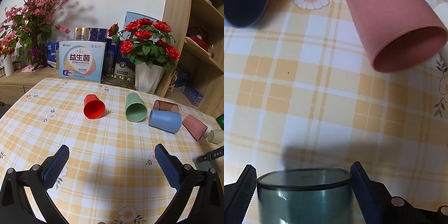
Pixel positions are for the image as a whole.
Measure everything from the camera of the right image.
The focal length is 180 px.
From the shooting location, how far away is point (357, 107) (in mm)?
153

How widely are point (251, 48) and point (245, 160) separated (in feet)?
0.35

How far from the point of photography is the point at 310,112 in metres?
0.15

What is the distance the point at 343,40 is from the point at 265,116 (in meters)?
0.10

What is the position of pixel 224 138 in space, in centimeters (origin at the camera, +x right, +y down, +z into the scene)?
(-10.0, 2.3, 13.6)

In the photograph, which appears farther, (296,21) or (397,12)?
(296,21)

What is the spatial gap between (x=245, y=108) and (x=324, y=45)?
0.302 feet

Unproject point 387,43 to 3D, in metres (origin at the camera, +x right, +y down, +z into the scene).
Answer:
(0.034, -0.043, 0.104)

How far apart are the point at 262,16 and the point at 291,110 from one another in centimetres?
10.6

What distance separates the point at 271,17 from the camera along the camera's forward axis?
6.12 inches

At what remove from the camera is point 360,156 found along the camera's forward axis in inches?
5.83

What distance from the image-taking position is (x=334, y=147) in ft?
0.48

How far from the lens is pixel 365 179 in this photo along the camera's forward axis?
9.3 centimetres

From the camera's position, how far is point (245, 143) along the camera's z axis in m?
0.14

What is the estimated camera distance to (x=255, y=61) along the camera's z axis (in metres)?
0.15

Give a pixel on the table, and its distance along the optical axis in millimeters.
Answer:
(304, 95), 149 millimeters

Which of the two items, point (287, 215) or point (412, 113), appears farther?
point (412, 113)

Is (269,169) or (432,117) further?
(432,117)
